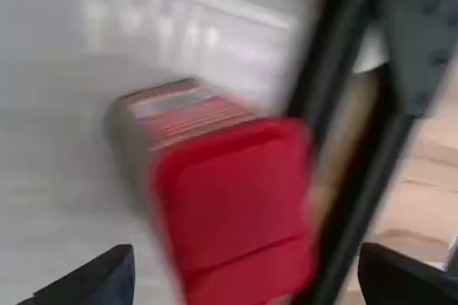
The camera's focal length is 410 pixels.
If the lone red square-capped spice at pixel (227, 216) and the black frame rail at pixel (333, 216) traded places in a tray, with the lone red square-capped spice at pixel (227, 216) moving to where the black frame rail at pixel (333, 216) is, which way in the image would the lone red square-capped spice at pixel (227, 216) move, left or right? right
If you cut the photo vertically between the black frame rail at pixel (333, 216) and the lone red square-capped spice at pixel (227, 216), would the lone red square-capped spice at pixel (227, 216) be on the left-hand piece? yes
